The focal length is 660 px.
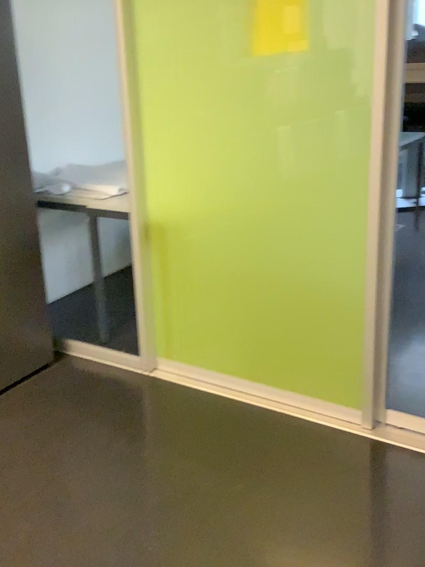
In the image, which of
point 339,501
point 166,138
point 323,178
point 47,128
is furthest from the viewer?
point 47,128

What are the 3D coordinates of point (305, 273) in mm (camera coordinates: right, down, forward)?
(346, -37, 2452)

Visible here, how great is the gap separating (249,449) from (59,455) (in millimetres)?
696

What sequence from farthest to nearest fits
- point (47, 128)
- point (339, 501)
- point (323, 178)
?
point (47, 128), point (323, 178), point (339, 501)

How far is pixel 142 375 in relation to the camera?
118 inches

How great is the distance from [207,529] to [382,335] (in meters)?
0.90

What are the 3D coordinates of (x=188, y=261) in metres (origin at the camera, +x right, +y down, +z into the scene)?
(-0.10, -0.09, 2.72)

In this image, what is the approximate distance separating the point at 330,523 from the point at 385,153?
1190mm

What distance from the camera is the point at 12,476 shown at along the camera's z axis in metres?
2.32

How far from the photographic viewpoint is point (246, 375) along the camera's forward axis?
276cm

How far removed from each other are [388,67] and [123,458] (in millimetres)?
1630

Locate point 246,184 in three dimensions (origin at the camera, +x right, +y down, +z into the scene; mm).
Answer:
(131, -375, 2462)

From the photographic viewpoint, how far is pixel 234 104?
2383 mm

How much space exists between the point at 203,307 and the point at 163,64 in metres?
1.00

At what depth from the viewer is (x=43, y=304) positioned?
384cm

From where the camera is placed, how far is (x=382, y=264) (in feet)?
7.53

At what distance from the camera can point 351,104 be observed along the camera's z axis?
7.10 ft

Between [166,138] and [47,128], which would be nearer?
[166,138]

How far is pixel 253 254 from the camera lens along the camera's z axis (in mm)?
2548

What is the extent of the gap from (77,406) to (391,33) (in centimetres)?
187

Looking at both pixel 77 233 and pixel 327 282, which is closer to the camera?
pixel 327 282

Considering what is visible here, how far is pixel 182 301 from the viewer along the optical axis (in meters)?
2.80
